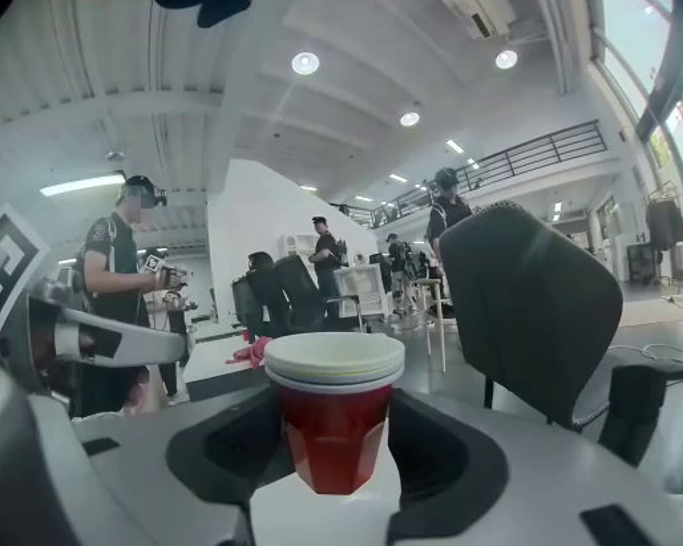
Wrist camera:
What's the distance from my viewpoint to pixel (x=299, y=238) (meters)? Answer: 3.942 m
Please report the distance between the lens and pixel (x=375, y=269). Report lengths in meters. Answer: 1.785 m
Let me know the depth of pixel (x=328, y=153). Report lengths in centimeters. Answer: 656.1 cm
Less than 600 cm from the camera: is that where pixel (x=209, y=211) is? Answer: yes
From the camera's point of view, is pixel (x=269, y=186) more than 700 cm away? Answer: no
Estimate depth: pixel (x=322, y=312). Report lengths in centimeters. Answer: 133.9 cm
